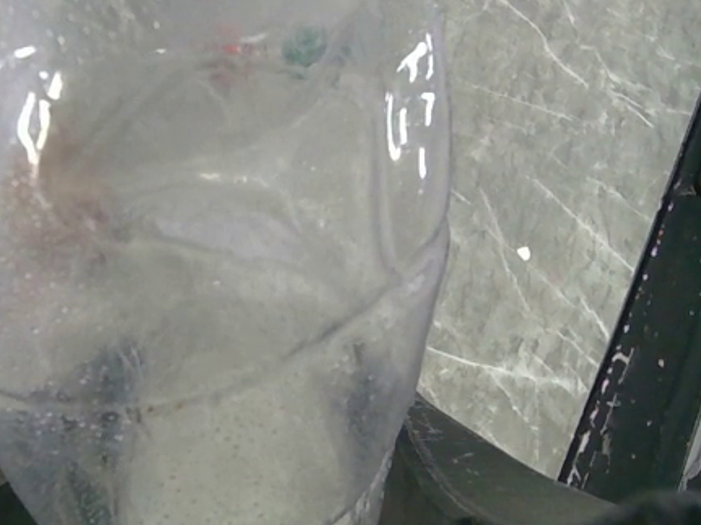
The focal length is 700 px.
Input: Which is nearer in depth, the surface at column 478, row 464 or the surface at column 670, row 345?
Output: The surface at column 478, row 464
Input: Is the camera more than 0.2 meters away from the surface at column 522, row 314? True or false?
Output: True
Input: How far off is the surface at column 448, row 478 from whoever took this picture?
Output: 0.082 meters
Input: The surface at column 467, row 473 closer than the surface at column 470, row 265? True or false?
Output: True
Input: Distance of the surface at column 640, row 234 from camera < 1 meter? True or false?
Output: True
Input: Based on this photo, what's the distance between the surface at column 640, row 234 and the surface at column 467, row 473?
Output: 0.469 meters
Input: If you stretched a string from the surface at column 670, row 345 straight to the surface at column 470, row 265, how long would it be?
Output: 0.138 meters
